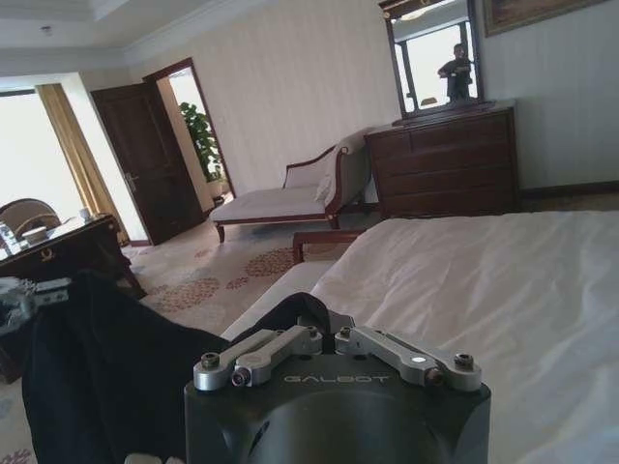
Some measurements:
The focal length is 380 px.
- Tell which is farther away: the spot at <348, 24> or the spot at <40, 258>. Answer in JSON.
- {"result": "spot at <348, 24>"}
- I'm wondering how far the spot at <482, 93> is from the spot at <348, 24>. I need it in feet. No need to be exact. Answer in JSON.
- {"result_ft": 4}
- How far is the spot at <601, 221> from me, looking through this camera? I need it in feet. No need to be exact. Answer in JSON.
- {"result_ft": 4}
- Depth estimate for the spot at <504, 100>, please. I need it in feet. No need to be exact. Answer in JSON.
- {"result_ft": 10}
- Depth estimate for the spot at <482, 93>, please. I need it in feet. No need to be exact. Answer in JSON.
- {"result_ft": 10}
- Kindly provide the distance between the spot at <40, 258> and the spot at <99, 201>. I need it in feet. No need to be exact. Answer in JSON.
- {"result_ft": 8}
- what is distance of the spot at <171, 197> to the camera
I need it in feet. No need to be exact. Answer in JSON.
- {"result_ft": 17}
- Looking at this photo, what's the depth of the spot at <99, 201>? I need it in feet. No need to be exact. Answer in JSON.
- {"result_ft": 16}
